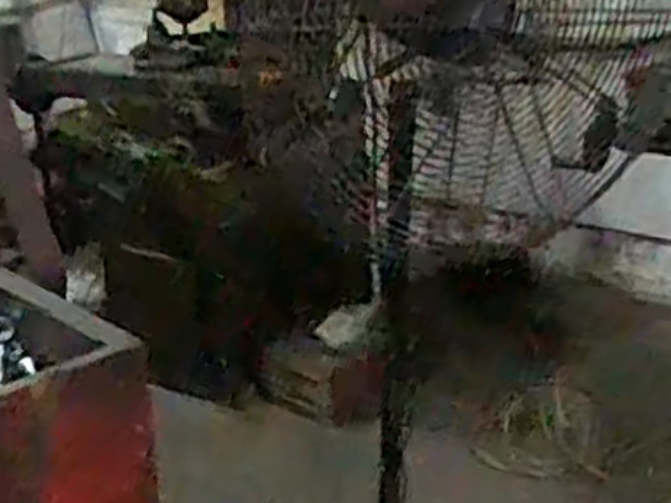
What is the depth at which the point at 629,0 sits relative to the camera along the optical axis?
1521mm

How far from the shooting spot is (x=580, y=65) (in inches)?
69.78

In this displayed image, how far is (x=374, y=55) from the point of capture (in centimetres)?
142.1

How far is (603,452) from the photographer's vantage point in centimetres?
225.7

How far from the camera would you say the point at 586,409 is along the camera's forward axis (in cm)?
226.3

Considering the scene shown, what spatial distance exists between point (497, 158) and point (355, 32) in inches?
31.00

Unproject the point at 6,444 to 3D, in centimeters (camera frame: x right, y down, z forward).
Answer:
(-20.3, 11.9, 58.0)

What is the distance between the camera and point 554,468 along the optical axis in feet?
7.640

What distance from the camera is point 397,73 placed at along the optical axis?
1429mm

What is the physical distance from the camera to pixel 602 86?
1.903 metres

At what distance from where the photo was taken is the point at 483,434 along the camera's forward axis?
2448 mm

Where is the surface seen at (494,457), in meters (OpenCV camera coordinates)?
(0.382, 0.501, 2.343)

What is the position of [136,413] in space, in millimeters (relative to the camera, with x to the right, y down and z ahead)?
(-143, 117, 683)
